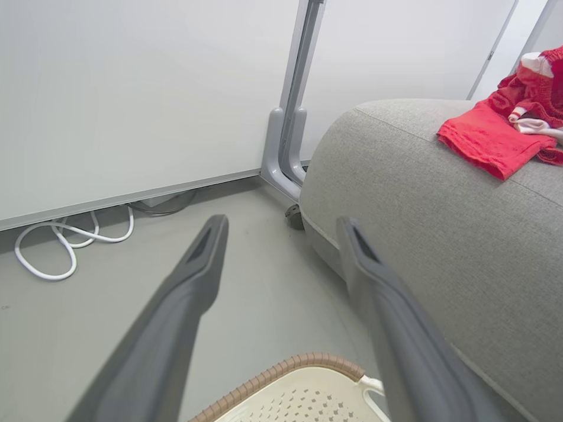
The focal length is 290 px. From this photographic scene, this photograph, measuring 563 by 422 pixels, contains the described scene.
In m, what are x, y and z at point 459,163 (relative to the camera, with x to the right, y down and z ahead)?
(0.212, -0.057, 0.333)

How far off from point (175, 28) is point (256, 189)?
1.434 ft

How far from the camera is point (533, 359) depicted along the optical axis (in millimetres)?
289

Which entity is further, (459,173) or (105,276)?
(105,276)

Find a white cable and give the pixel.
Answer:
(67,246)

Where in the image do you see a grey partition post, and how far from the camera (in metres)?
(290,135), 0.753 metres

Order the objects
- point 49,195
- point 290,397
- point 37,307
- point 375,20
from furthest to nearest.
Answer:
point 375,20 → point 49,195 → point 37,307 → point 290,397

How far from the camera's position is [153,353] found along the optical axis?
0.201 ft

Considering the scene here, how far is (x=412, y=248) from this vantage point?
1.237ft

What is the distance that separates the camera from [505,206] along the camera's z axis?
0.29m

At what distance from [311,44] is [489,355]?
0.65 meters

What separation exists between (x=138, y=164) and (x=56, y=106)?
0.522 ft

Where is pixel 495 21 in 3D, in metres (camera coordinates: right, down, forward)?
(0.870, -0.774, 1.081)

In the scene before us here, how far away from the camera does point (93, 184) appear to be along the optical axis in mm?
521

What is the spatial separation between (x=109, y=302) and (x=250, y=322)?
0.23 meters

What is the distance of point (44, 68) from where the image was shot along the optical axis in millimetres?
387

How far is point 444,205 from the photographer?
13.28 inches

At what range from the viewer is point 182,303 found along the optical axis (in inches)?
2.87

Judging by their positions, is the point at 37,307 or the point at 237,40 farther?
the point at 237,40
